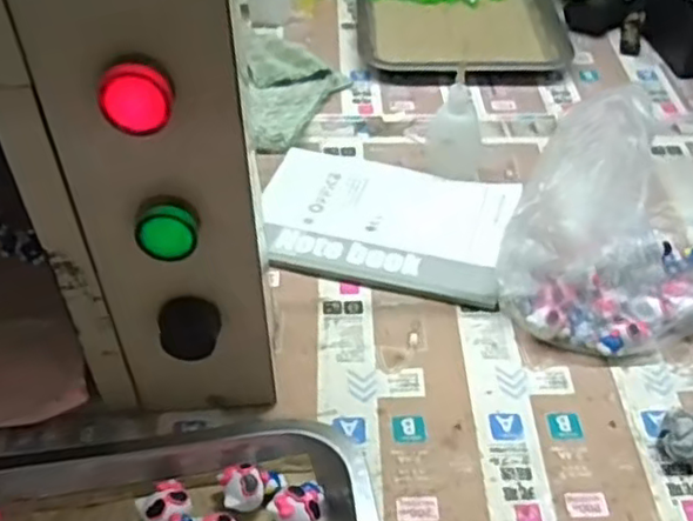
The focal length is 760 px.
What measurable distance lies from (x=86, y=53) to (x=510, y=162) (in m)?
0.410

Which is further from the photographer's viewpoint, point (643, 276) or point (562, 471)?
point (643, 276)

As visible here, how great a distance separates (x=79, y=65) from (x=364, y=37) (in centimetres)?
48.2

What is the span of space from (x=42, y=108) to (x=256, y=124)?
13.66 inches

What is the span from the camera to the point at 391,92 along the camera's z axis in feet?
2.423

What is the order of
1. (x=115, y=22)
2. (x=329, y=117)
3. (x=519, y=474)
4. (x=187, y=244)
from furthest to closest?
(x=329, y=117), (x=519, y=474), (x=187, y=244), (x=115, y=22)

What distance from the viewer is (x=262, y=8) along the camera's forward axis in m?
0.840

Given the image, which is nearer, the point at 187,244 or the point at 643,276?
the point at 187,244

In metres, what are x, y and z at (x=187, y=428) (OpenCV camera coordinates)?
(-0.093, 0.100, 0.447)

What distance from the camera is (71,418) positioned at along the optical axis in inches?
17.90

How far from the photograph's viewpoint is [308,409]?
0.458 meters

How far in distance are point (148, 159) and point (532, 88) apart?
485 mm

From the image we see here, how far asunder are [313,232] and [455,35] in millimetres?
362

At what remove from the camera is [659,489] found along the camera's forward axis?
41.7 cm

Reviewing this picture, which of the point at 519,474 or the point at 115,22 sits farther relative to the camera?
the point at 519,474

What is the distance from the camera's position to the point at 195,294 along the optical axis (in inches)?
15.88

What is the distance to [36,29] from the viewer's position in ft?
1.016

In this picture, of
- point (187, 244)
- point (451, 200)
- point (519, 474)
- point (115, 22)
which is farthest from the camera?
point (451, 200)

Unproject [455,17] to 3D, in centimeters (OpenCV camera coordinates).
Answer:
(11.8, -25.5, 84.6)

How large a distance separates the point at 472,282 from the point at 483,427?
12.1 centimetres

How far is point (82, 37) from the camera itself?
0.313m

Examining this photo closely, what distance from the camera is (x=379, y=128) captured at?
69.1 cm

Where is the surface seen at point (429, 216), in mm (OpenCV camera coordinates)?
(65, -32, 597)
